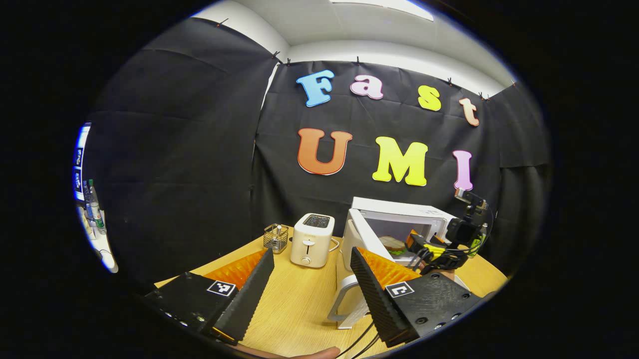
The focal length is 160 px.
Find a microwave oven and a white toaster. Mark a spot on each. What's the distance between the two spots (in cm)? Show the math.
Microwave oven: at (399, 219), depth: about 42.0 cm
White toaster: at (312, 239), depth: about 43.1 cm
Offset in the image plane: about 26.5 cm
Depth offset = 43.1 - 42.0 = 1.1 cm
Straight-line distance = sqrt(offset in the image plane^2 + depth offset^2) = sqrt(26.5^2 + 1.1^2) = 26.5 cm
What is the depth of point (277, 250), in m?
0.498
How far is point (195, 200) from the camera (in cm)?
59.6
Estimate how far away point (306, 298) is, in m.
0.290
